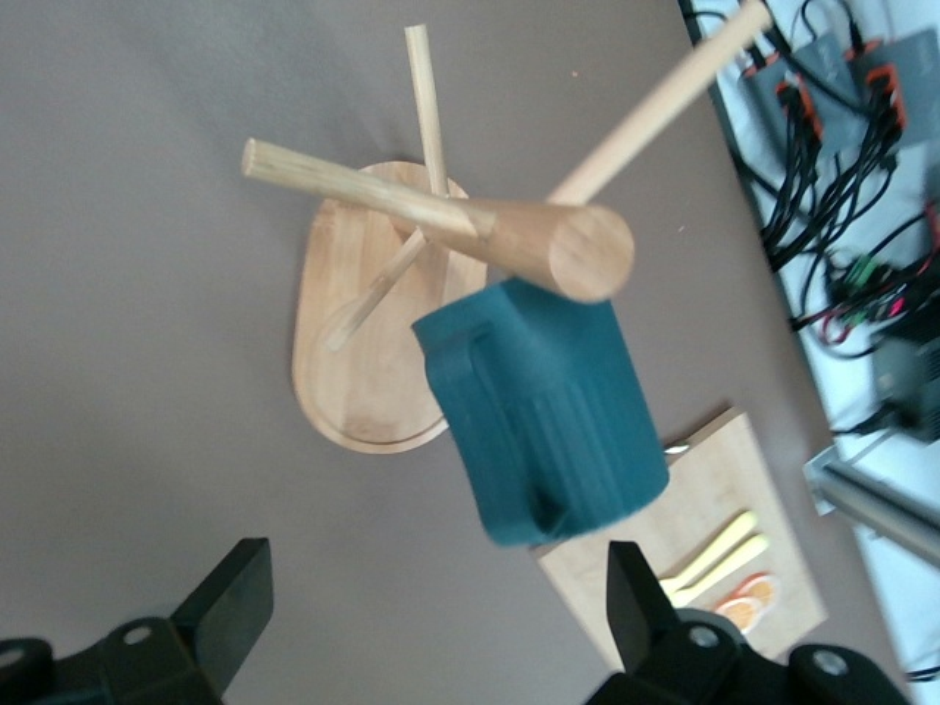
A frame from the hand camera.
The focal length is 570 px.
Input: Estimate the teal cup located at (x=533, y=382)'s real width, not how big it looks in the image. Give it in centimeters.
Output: Roughly 7.3 centimeters.
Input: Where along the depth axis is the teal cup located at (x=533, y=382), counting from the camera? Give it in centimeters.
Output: Roughly 19.9 centimeters.
